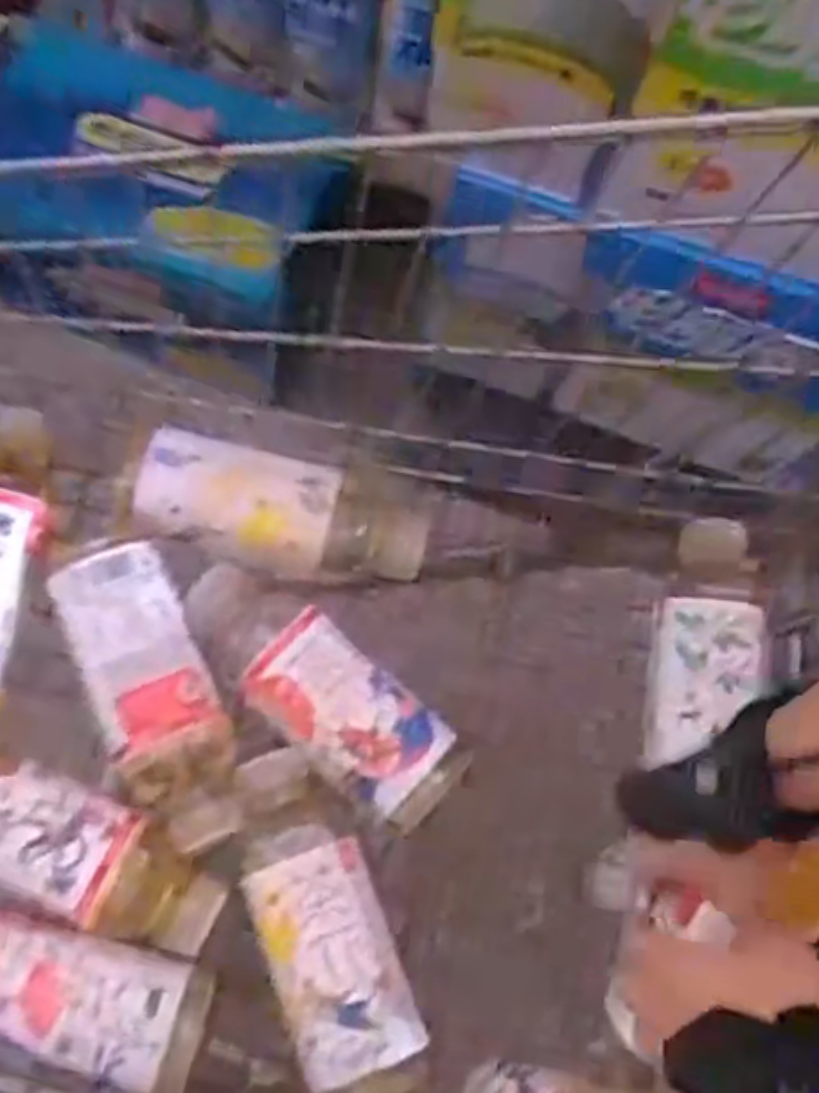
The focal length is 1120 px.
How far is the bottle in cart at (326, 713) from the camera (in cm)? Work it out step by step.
Opposite edges: (196, 579), (443, 798)
Real size ≈ 18.5 cm
Apparent size = √((443 − 196)² + (798 − 579)²) = 330 px
Distance = focal length × real size ÷ apparent size = 1120 × 18.5 ÷ 330 = 62.8 cm
